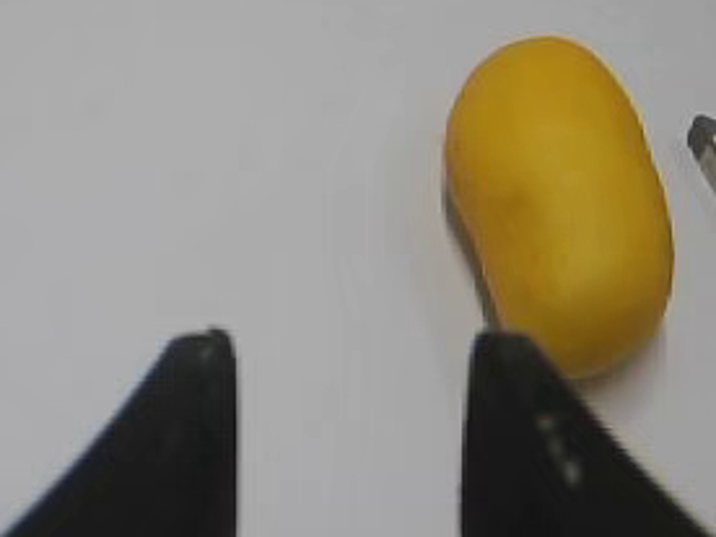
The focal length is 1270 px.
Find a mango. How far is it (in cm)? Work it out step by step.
Pixel: (548, 169)
Endpoints: (501, 51), (623, 360)
Size in pixels = sqrt((623 - 501)**2 + (360 - 51)**2) = 332 px
Physical size ~ 10.6 cm
Distance = focal length * physical size / size in pixels = 1270 * 10.6 / 332 = 40.5 cm
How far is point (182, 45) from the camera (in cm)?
47.1
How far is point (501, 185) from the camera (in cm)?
38.7
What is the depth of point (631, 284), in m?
0.366
